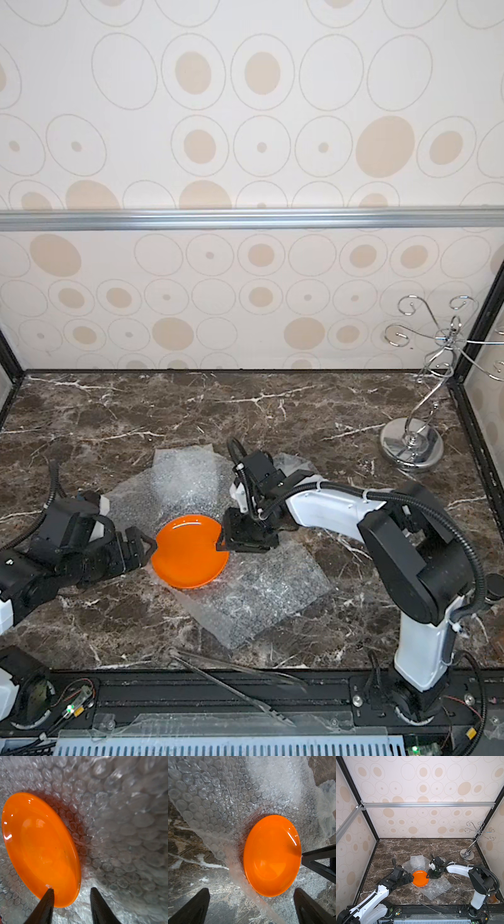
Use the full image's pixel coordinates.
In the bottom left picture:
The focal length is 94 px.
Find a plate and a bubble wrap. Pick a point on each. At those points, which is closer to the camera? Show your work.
Plate: pixel (39, 849), depth ≈ 13.6 cm
Bubble wrap: pixel (127, 814), depth ≈ 6.8 cm
Comparison: 6.8 < 13.6
Closer to the camera: bubble wrap
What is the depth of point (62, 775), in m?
0.072
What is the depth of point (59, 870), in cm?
12.7
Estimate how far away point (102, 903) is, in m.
0.071
